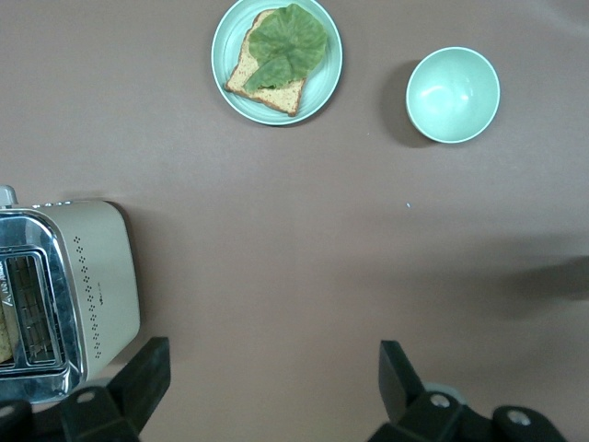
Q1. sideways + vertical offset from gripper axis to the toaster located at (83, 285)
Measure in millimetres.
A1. It's 266 millimetres left and 42 millimetres down in the gripper's frame.

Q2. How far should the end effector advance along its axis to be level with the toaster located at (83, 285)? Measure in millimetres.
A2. The toaster located at (83, 285): 289 millimetres.

